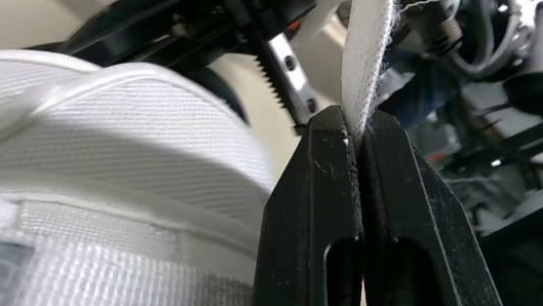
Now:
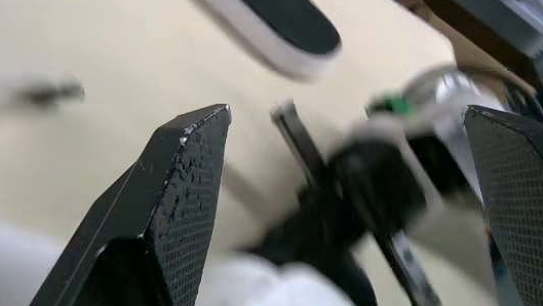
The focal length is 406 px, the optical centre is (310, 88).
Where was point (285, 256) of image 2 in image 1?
[112, 41]
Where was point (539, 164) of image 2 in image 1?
on the gripper
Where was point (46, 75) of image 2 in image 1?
out of view
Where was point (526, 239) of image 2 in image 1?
on the gripper
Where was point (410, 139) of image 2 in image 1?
out of view
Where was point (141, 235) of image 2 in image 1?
on the gripper
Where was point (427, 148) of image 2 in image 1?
out of view
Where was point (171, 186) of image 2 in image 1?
on the gripper
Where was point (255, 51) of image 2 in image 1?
out of view
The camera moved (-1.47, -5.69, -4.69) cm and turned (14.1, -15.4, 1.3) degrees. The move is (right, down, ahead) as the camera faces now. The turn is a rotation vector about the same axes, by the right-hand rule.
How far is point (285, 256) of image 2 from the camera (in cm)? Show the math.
Same point in image 1: (112, 41)
Lens distortion: small
Without the rotation = (112, 41) rotated by (-14.1, 15.4, -1.3) degrees = (234, 145)
Shift in y = 145 - 256 = -111 px
Pixels from centre = 145 - 88 = 57 px
Depth = (focal length × move down - pixels from centre × move ahead) / shift = (406 × (-5.69) - 57 × (-4.69)) / (-111) = (-2310.14 - (-267.33)) / (-111) = -2042.81 / (-111) = 18.4 cm
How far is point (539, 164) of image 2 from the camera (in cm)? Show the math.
Same point in image 1: it moves with the camera, so can't triangulate
Depth by eye ≈ 7.2 cm
